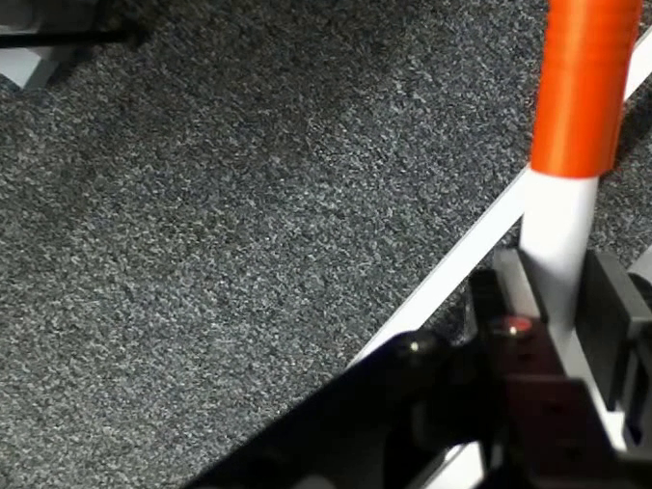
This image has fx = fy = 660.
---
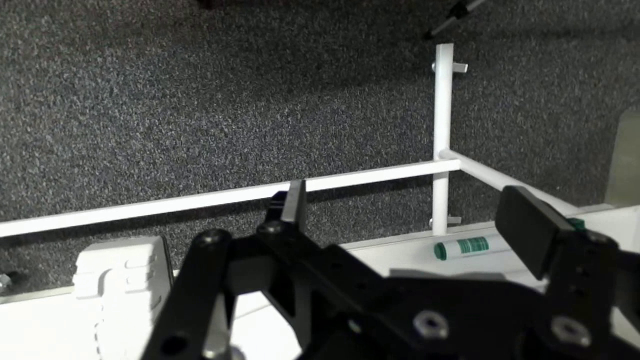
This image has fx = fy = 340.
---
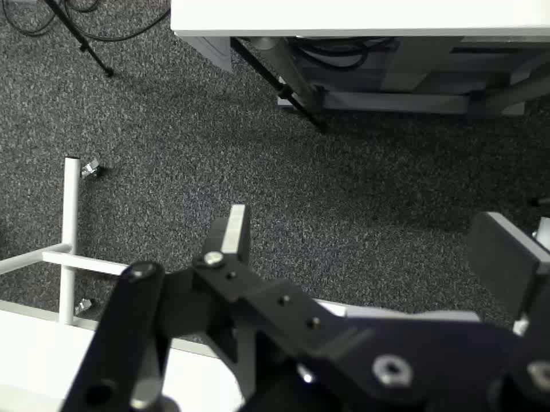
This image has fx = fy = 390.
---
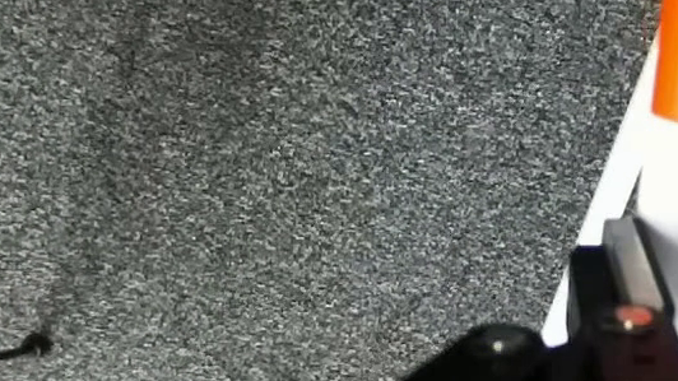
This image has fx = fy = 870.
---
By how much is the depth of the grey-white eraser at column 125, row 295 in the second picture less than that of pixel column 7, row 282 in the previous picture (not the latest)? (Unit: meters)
1.121 meters

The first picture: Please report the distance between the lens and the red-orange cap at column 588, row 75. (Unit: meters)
0.144 meters

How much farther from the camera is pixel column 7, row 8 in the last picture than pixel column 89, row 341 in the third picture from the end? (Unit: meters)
0.746 meters

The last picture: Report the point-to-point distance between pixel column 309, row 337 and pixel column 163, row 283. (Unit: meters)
0.181 meters

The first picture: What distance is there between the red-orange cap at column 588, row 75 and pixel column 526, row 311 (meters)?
0.055 meters

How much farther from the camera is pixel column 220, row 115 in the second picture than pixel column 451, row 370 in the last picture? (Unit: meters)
0.807 meters

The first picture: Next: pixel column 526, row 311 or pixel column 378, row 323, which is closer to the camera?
pixel column 526, row 311

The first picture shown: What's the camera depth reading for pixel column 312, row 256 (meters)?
0.886 meters

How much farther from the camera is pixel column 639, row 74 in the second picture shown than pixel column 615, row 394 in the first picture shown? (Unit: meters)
0.861 meters

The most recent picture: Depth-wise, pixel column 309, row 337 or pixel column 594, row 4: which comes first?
pixel column 594, row 4

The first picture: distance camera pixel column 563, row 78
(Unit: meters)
0.147 meters

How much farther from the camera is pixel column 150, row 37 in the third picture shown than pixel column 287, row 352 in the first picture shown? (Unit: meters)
0.245 meters

